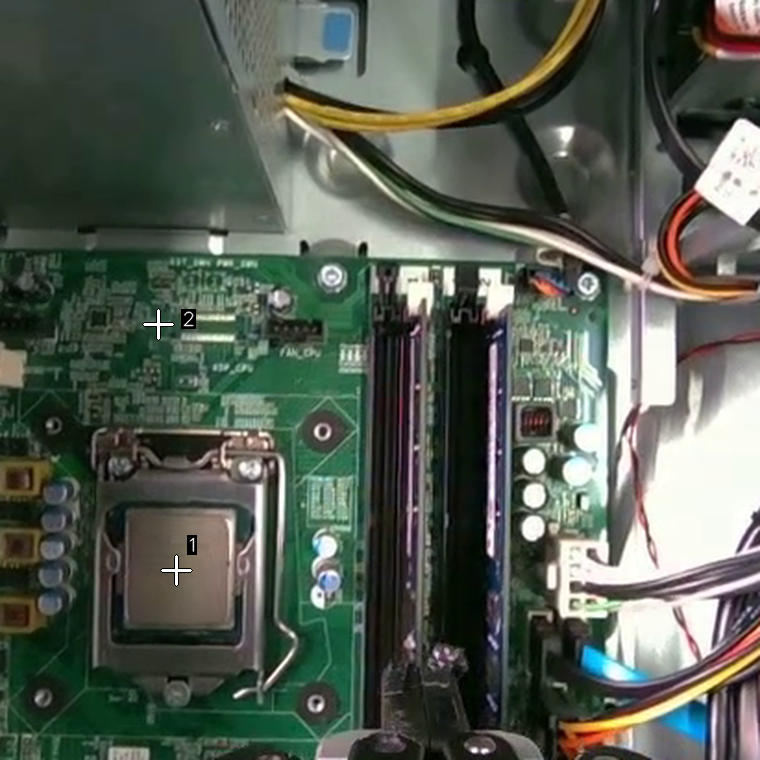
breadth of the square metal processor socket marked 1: 3 centimetres.
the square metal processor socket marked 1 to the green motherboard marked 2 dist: 7 centimetres.
